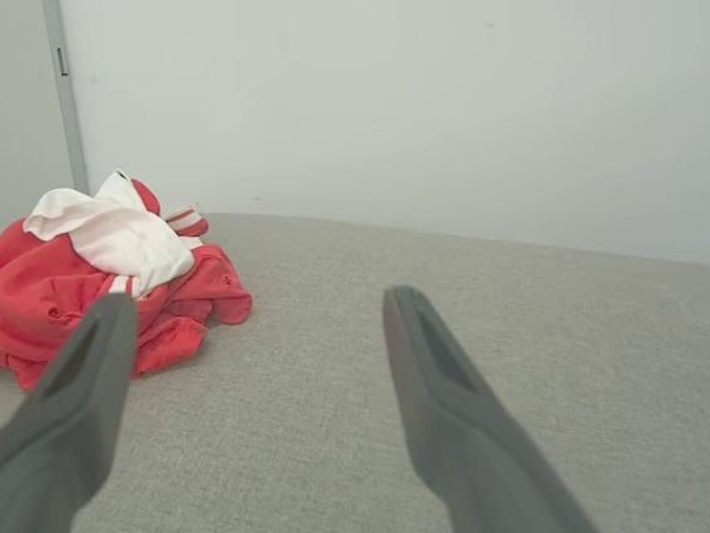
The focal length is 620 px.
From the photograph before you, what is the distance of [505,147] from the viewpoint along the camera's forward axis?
0.714 meters

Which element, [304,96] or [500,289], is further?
[304,96]

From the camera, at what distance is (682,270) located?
0.487 meters

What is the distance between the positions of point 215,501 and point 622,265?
35.6cm

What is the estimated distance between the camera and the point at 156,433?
0.306m

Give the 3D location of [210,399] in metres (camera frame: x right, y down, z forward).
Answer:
(-0.078, 0.071, 0.328)

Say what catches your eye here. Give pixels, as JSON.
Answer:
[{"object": "garment", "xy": [76, 289]}]

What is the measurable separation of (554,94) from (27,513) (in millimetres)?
695

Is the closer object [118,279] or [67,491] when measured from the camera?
[67,491]

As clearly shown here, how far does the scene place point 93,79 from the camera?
802mm

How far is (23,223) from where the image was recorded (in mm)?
388

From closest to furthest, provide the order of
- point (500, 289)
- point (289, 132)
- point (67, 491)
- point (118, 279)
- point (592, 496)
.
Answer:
point (67, 491), point (592, 496), point (118, 279), point (500, 289), point (289, 132)

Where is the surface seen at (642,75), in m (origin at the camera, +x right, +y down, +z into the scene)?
(0.290, -0.194, 0.654)

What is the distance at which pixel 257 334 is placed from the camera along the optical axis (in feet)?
1.254

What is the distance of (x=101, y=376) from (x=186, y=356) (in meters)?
0.274

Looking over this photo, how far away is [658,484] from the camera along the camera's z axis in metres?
0.286

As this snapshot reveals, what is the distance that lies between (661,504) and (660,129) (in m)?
0.499

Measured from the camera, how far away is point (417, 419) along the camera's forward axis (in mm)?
88
